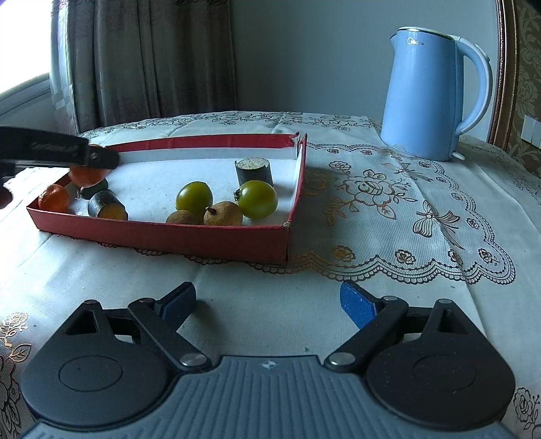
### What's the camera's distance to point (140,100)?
Around 805 mm.

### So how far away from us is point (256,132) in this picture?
Maybe 435 mm.

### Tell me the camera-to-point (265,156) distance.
Somewhere near 316 mm.

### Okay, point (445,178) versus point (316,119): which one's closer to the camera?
Point (445,178) is nearer the lens.

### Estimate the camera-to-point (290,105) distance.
1117 mm or so.

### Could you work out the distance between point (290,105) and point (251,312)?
Straight line: 1160 mm.

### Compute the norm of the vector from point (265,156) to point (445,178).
Straight line: 261 mm.

